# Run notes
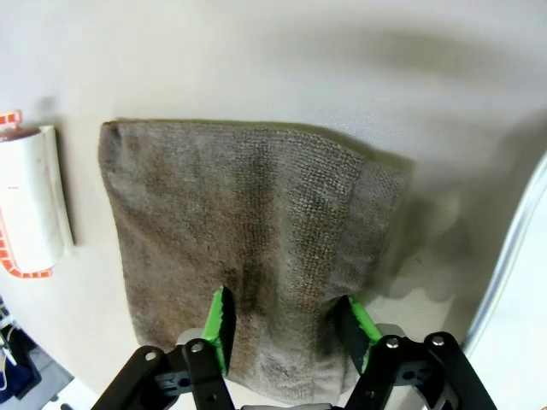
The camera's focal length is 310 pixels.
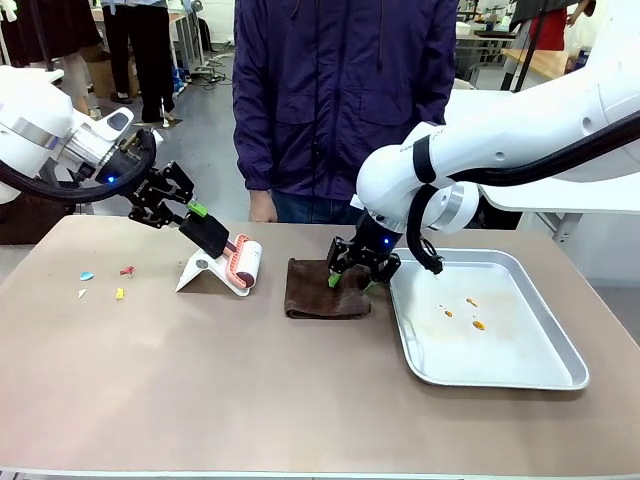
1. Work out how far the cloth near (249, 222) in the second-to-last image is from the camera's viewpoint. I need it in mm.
144 millimeters or so.
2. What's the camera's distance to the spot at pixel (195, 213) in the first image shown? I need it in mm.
154 millimeters.
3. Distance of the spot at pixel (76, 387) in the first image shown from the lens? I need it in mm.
Its depth is about 514 millimeters.
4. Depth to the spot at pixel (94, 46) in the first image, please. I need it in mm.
It's about 154 millimeters away.
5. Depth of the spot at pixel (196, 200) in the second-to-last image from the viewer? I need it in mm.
It's roughly 152 millimeters from the lens.
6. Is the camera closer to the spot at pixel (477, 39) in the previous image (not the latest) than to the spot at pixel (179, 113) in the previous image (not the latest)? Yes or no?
Yes.
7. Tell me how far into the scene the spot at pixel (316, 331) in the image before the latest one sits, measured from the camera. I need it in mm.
Depth: 139 millimeters.
